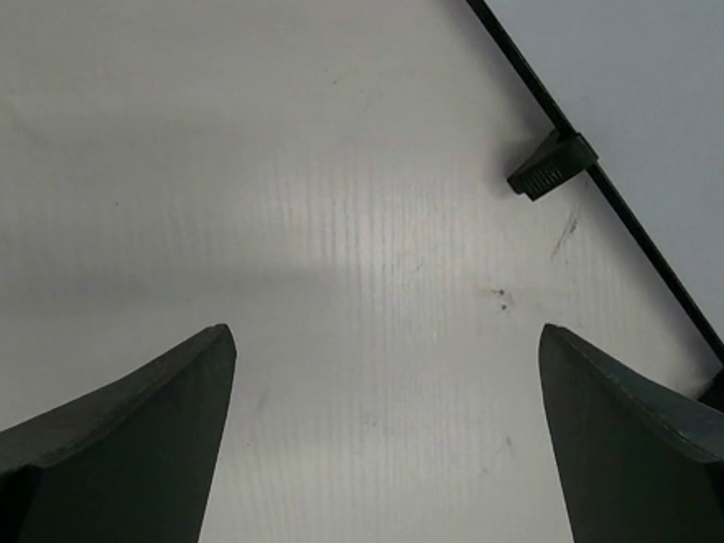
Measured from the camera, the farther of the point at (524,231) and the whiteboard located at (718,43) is the point at (524,231).
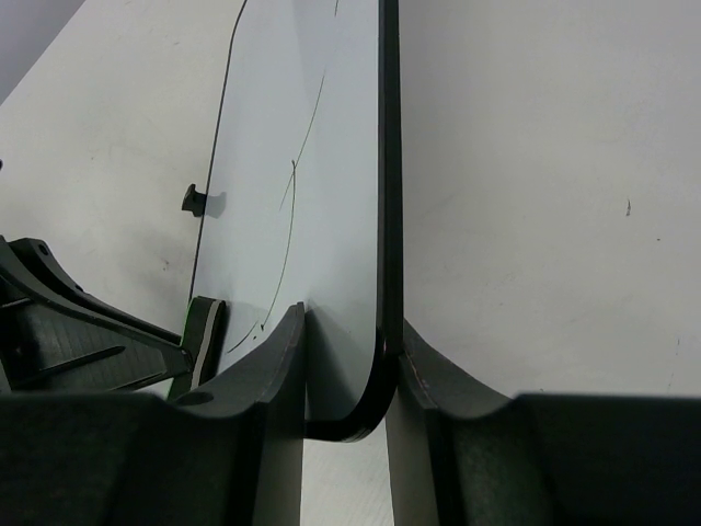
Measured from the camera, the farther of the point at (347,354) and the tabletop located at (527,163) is the tabletop located at (527,163).
